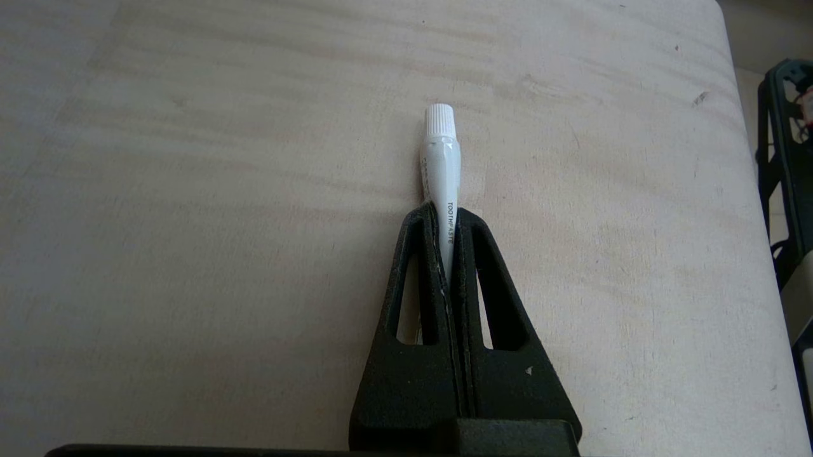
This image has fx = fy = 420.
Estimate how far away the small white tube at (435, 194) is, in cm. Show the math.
True size ≈ 1.0 cm
Endpoints: (424, 194), (457, 194)
Apparent size = 457 - 424 = 33 px
Depth = focal length * true size / apparent size = 420 * 1.0 / 33 = 12.7 cm
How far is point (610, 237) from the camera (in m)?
0.14
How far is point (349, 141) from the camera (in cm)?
13.3
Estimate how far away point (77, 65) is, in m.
0.13
